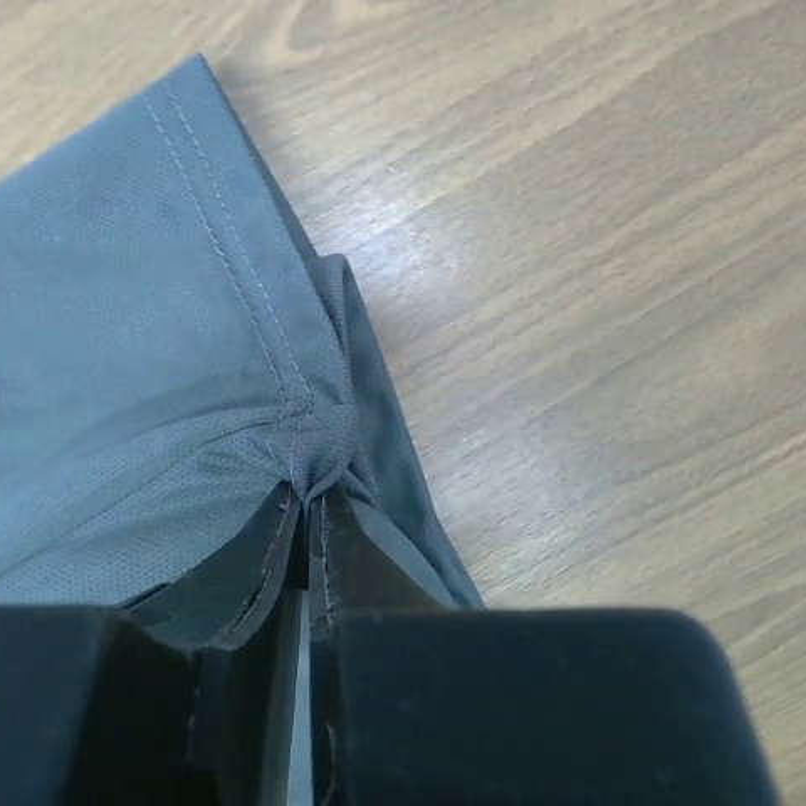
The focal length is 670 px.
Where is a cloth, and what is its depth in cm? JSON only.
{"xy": [57, 398], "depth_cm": 18.6}
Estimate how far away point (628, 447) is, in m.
0.19
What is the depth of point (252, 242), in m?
0.18
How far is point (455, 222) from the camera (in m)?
0.18
